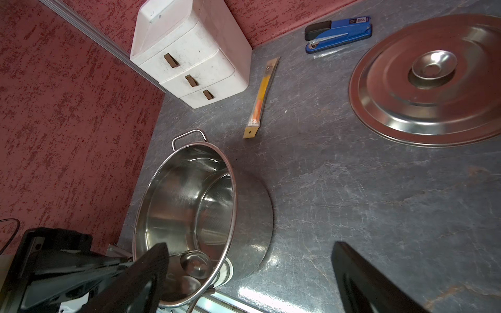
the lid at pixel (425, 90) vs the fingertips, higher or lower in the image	higher
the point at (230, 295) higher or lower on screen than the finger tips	lower
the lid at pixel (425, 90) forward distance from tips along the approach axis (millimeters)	270
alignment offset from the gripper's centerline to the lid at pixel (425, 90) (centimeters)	right: 31.8 and up: 4.3
